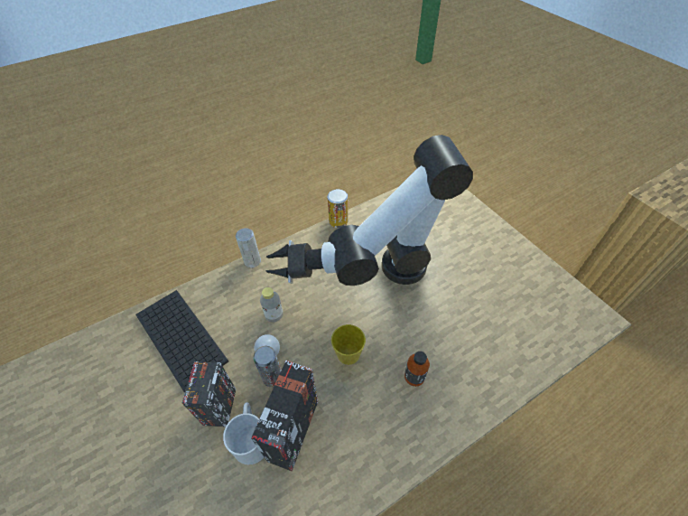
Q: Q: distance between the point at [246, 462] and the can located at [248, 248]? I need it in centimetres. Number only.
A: 57.5
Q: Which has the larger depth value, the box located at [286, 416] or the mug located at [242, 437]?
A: mug
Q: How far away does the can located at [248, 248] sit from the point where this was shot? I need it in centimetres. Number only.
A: 120.2
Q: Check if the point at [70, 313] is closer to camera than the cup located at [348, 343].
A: No
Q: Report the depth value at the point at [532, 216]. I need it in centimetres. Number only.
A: 259.5
